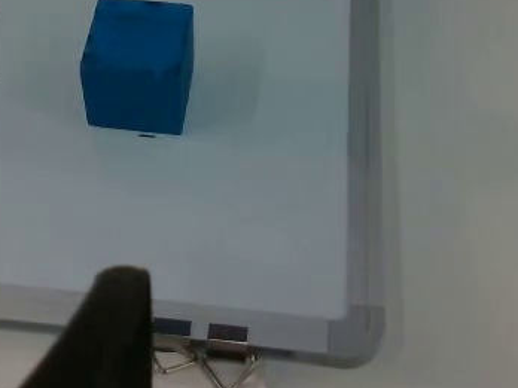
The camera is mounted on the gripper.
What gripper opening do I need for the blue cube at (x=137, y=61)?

5.8cm.

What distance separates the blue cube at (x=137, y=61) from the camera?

44.3cm.

